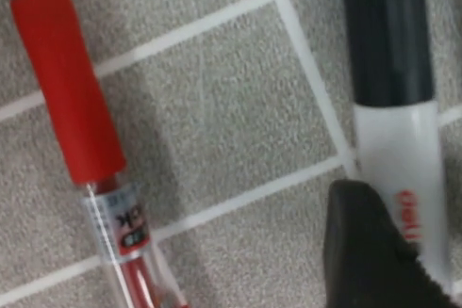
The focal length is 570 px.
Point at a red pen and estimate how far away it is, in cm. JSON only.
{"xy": [43, 9], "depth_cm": 11.0}
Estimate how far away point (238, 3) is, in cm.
11.9
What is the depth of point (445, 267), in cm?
12.4
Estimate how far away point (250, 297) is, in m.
0.132
